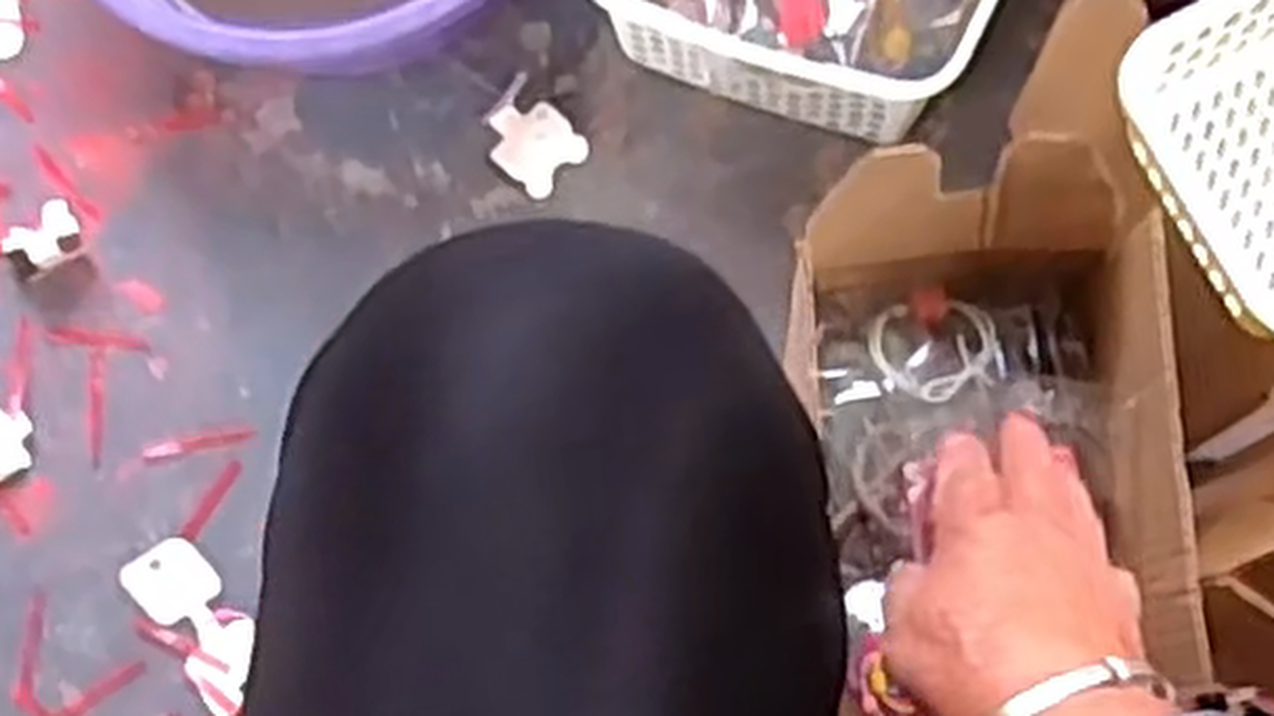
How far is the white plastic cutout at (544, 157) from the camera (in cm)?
79.5
